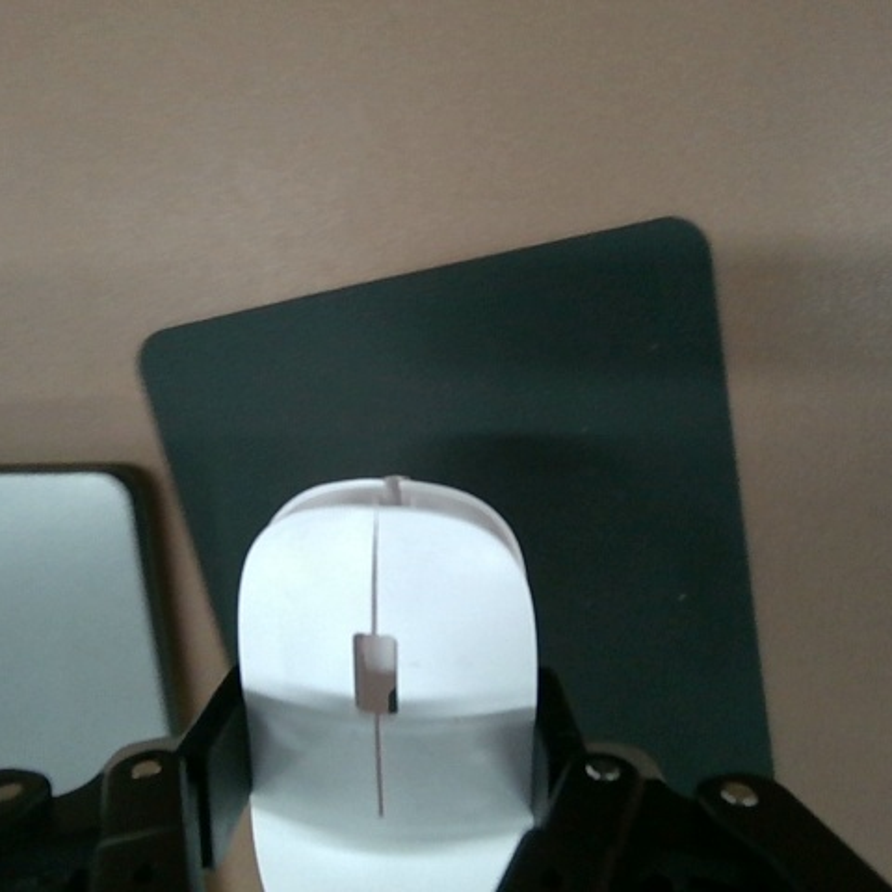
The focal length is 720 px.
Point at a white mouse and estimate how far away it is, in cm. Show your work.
Location: (387, 645)
Opposite edges: (244, 684), (536, 684)
Size in pixels = 536 - 244 = 292 px
True size ≈ 5.3 cm
Distance = focal length · true size / size in pixels = 720 · 5.3 / 292 = 13.1 cm
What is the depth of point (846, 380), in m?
0.20
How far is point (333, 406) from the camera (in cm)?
20.8
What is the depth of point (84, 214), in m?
0.20
